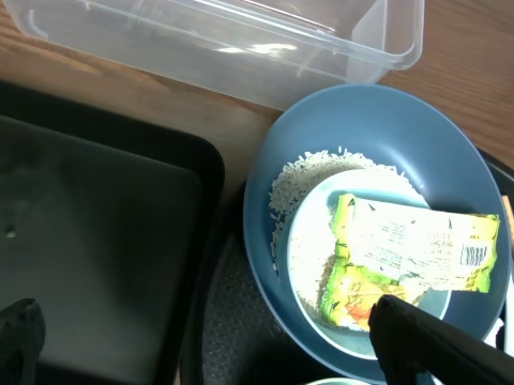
**With the round black tray located at (240, 352) as the goal, is the required motion of the blue bowl located at (371, 119) to the left or to the right in the image?
a: right
b: left**
b: left

**To get to the blue bowl located at (371, 119), does the round black tray located at (240, 352) need to travel up or down in the frame?
a: down
b: up**
b: up

**Would the fingertips stop short of the round black tray located at (240, 352) with the gripper advancing 0.047 m?
a: No
b: Yes**
b: Yes

**Would a 0.4 m advance along the gripper axis leave the fingertips short of the level of the blue bowl located at (371, 119)?
a: Yes
b: No**
b: No

